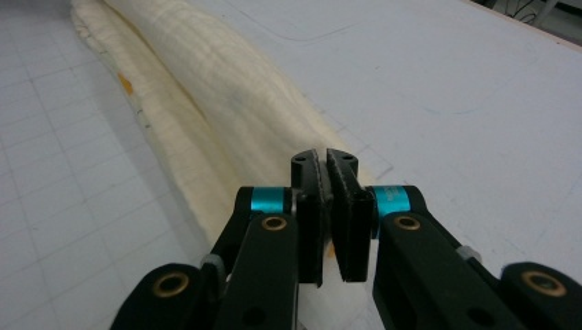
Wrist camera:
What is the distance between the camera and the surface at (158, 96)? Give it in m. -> 0.188 meters
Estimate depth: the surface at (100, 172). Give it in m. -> 0.157 meters
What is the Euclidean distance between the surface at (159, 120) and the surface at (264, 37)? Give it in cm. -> 12.6 centimeters
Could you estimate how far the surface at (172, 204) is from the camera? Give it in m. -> 0.148 meters
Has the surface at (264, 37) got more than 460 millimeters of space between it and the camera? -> no
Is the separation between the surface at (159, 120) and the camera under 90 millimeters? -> no
